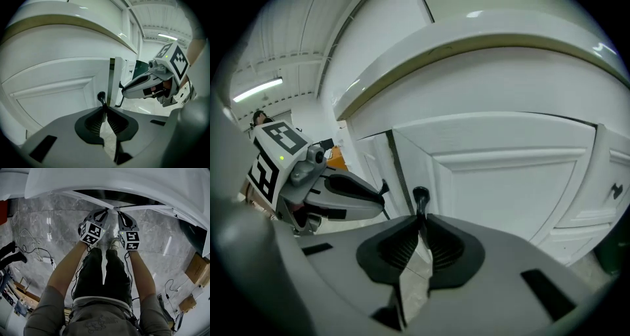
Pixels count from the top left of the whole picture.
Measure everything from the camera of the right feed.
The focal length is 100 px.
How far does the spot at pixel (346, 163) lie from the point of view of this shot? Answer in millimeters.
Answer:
approximately 1089 millimeters
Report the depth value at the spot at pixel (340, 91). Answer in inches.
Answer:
approximately 30.7 inches
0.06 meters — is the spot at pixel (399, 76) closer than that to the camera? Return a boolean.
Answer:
false
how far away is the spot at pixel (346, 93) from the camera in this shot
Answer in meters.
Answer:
approximately 0.194 meters
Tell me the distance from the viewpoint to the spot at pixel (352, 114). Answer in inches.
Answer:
approximately 10.8 inches
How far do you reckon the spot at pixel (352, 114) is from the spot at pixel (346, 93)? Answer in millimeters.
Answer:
approximately 89 millimeters
